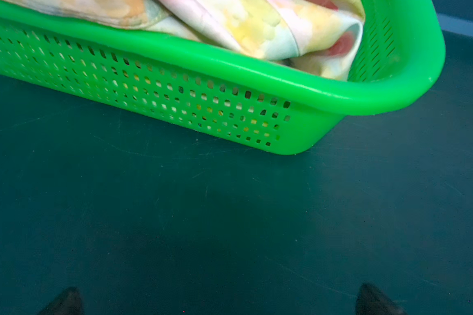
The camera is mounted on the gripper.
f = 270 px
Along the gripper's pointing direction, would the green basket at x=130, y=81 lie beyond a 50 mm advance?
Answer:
yes
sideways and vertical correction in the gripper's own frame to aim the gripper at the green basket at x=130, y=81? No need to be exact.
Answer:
Move 6 cm left and 3 cm up.
